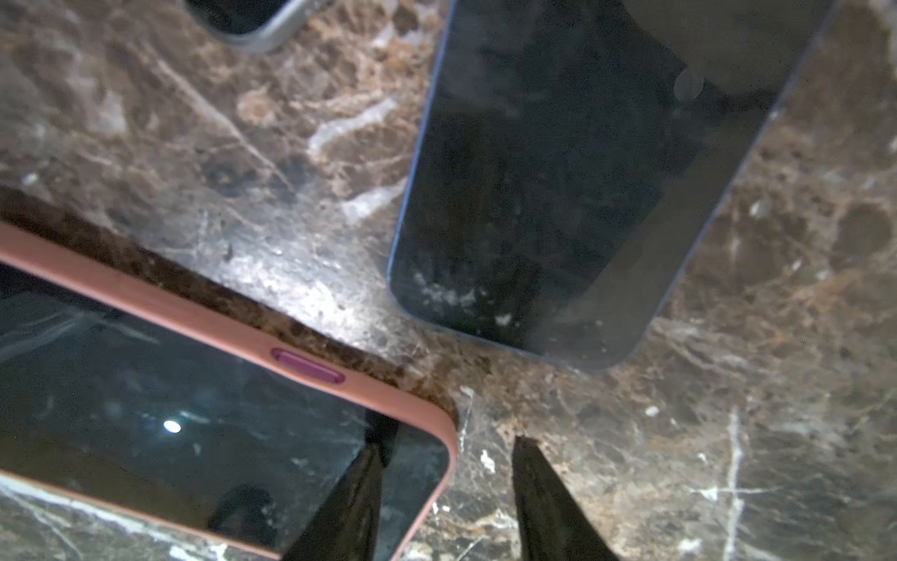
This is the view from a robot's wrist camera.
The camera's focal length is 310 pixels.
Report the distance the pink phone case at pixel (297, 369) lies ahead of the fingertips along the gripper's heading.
0.2 in

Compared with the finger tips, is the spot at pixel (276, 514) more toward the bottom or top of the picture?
bottom

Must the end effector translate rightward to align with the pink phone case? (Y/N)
N

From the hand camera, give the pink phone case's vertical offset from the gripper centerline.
up 1.1 in

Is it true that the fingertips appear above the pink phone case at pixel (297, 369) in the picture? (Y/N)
N

